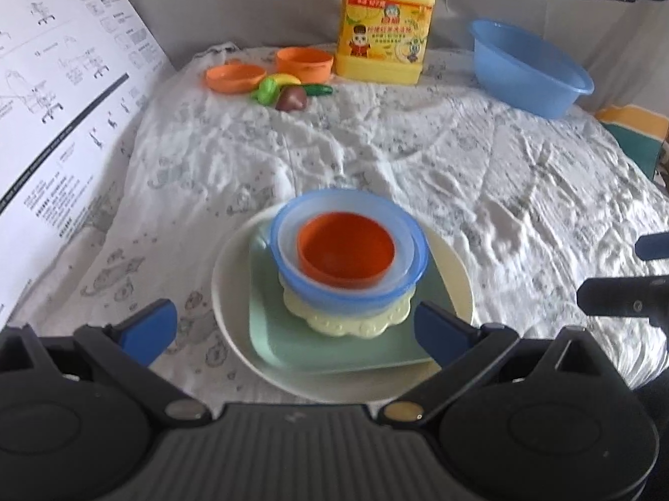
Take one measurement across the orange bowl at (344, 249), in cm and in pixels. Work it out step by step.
True size ≈ 6.6 cm
Opposite edges: (296, 248), (394, 253)
Size in the image = √((394 - 296)² + (253 - 248)²) = 98 px
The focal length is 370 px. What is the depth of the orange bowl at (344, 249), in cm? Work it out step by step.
Distance = focal length · true size / size in the image = 370 · 6.6 / 98 = 24.9 cm
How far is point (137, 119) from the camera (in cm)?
50.4
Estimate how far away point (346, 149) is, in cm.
42.0
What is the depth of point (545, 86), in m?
0.494
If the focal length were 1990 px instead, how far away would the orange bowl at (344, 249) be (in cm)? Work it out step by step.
Distance = focal length · true size / size in the image = 1990 · 6.6 / 98 = 134.0 cm
